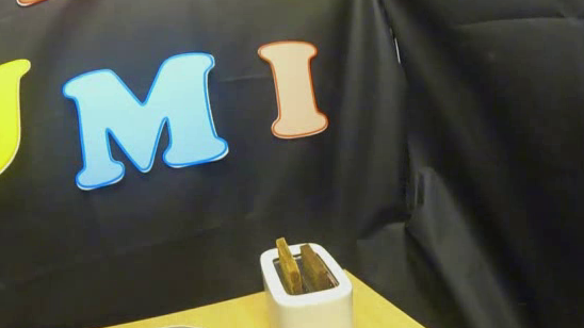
Could you tell me how far apart the surface at (95, 125) and the surface at (422, 317) really are in cm? Roughly is fine. Number only. 109
How distant is the surface at (36, 236) from the surface at (163, 243) in cm? Roughly is fine. Number only. 33
What's the straight distance from the surface at (392, 60) over to the surface at (555, 168) in cm? Roughly is fine. Number only. 61
Could you check which is nearer to the camera, the surface at (422, 317) or the surface at (555, 168)? surface at (555, 168)
Find out if the surface at (36, 236) is farther than 100 cm from the camera No
how far away is the surface at (337, 17) from the camera in this shot
Measure in cm. Roughly is fine. Number only. 99
The surface at (392, 60) vs the surface at (95, 125): is the first one nearer the camera? No
The surface at (163, 243) is how far from the camera in cm? Roughly is fine. Number only. 76
